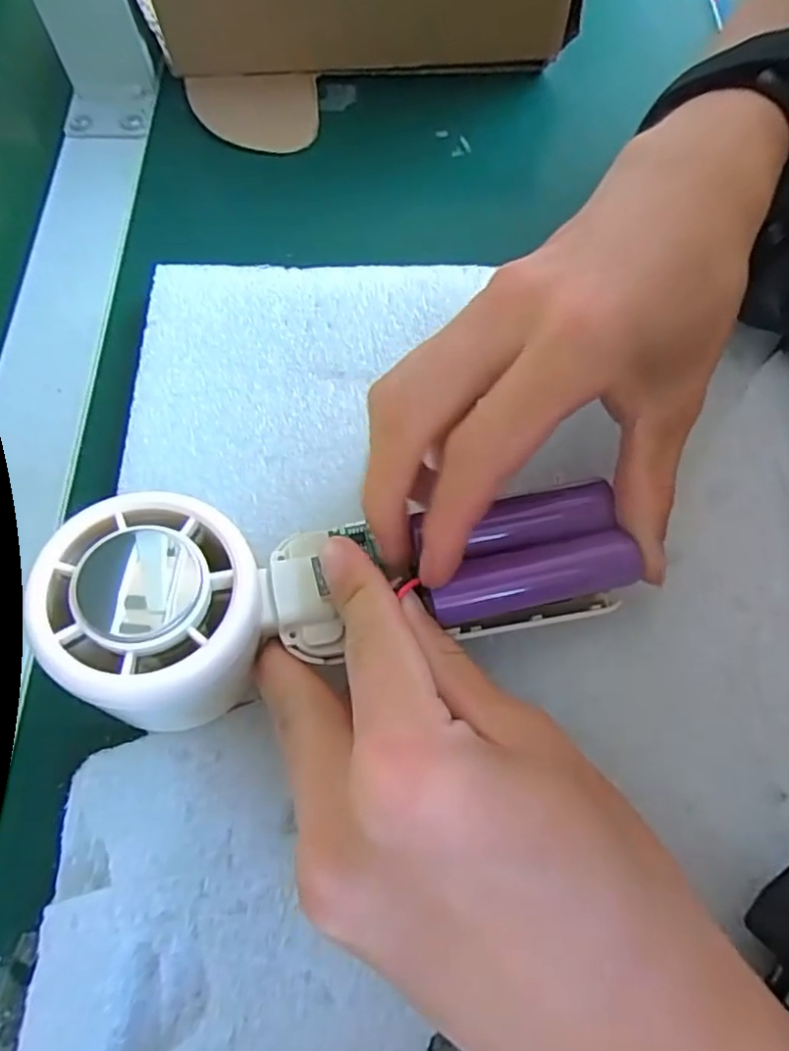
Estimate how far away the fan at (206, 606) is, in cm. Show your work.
Endpoints: (23, 591), (643, 576)
Real size ≈ 17.7 cm
Size in the image = √((643 − 23)² + (591 − 576)²) = 620 px
Focal length ≈ 630 px
Distance = focal length × real size / size in the image = 630 × 17.7 / 620 = 18.0 cm
